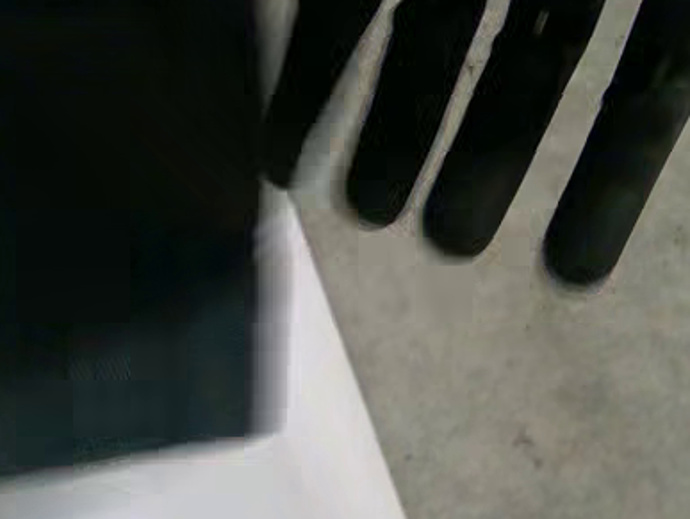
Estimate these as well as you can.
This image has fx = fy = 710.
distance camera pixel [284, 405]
0.39 m

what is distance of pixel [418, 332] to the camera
0.54 m

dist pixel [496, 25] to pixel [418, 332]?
0.24 m

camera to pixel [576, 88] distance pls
0.51 m

